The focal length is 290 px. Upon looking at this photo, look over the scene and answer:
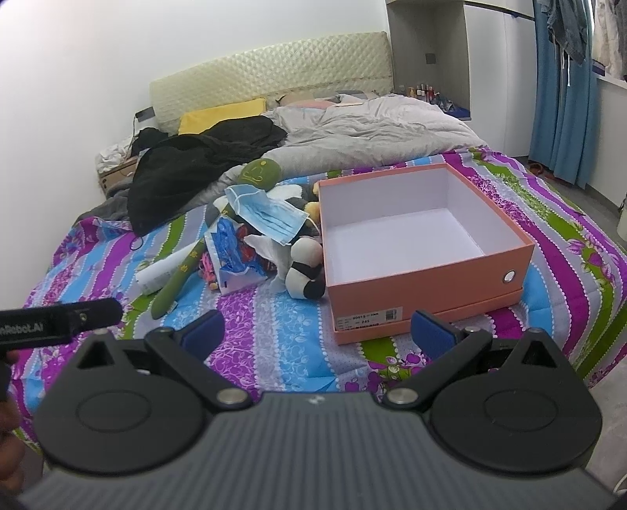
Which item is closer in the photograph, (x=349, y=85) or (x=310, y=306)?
(x=310, y=306)

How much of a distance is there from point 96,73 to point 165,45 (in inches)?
23.31

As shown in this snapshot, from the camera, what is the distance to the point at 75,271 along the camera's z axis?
684mm

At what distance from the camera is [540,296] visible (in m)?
0.368

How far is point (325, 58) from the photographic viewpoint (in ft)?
5.841

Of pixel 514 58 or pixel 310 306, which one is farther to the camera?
pixel 514 58

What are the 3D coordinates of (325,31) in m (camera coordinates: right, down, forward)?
(0.048, -1.530, 1.715)

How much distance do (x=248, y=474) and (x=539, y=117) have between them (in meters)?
2.660

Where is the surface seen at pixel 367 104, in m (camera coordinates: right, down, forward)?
(0.241, -0.680, 1.313)

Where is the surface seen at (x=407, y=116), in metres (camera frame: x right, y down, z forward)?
(0.401, -0.571, 1.192)

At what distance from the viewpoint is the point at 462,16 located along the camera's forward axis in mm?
1306

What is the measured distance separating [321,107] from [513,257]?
1257 mm

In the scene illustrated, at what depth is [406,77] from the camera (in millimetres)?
1905

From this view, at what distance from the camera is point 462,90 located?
169.5cm

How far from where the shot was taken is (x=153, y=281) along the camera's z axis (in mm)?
570

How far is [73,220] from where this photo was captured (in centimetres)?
138.8

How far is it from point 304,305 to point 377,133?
2.556ft

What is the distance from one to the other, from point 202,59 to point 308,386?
2.218 metres

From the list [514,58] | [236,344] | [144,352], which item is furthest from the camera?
[514,58]

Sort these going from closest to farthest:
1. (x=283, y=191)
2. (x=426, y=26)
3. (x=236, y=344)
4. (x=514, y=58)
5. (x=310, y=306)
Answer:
(x=236, y=344) → (x=310, y=306) → (x=283, y=191) → (x=514, y=58) → (x=426, y=26)

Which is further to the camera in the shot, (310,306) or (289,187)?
(289,187)

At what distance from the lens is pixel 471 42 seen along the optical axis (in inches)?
55.12

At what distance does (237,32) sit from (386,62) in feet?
3.680
